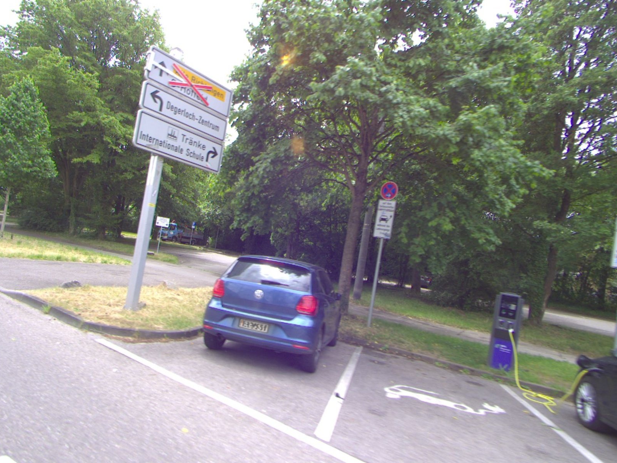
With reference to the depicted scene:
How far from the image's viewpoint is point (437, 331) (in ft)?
36.0

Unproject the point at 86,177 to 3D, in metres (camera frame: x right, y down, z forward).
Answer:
(-16.72, -3.93, 27.84)

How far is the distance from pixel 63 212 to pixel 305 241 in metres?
18.8

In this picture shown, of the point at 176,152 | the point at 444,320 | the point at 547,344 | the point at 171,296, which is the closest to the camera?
the point at 176,152

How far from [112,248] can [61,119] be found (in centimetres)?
780

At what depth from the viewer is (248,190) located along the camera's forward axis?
891 centimetres

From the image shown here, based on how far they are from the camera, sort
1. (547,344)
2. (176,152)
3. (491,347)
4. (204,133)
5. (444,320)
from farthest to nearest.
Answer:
(444,320) → (547,344) → (491,347) → (204,133) → (176,152)

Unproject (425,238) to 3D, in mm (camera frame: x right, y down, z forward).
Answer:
(2487, 141, 8289)

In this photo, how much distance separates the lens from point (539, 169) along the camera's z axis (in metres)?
7.64

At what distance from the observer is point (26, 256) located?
1162 centimetres

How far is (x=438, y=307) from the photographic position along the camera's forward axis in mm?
16286

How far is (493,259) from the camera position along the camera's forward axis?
14028 millimetres

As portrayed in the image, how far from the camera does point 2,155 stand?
14.7 m

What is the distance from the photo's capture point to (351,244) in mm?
9870

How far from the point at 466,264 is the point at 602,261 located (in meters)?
17.8

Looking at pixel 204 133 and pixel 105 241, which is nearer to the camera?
pixel 204 133

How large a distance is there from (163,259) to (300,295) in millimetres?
16692

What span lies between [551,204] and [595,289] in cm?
2168

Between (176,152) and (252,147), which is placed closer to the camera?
(176,152)

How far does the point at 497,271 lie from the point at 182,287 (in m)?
11.7

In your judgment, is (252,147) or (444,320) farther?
(444,320)

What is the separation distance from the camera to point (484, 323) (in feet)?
44.8

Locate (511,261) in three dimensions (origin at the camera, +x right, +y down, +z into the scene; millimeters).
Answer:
(7377, 1065, 14284)
